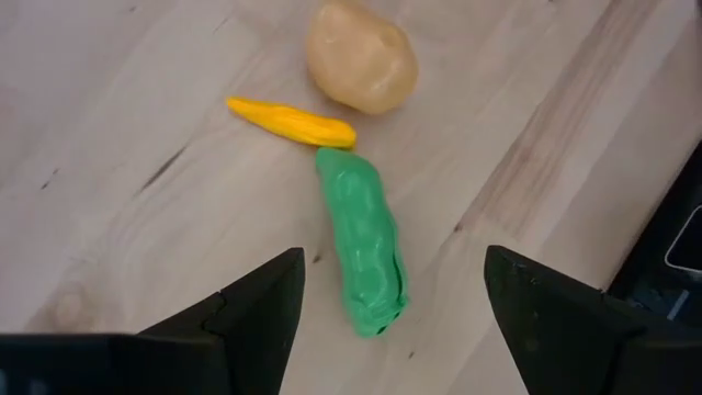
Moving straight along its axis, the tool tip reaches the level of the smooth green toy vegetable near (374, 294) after 39 millimetres.
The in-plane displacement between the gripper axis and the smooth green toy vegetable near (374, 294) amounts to 1 millimetre left and 38 millimetres down.
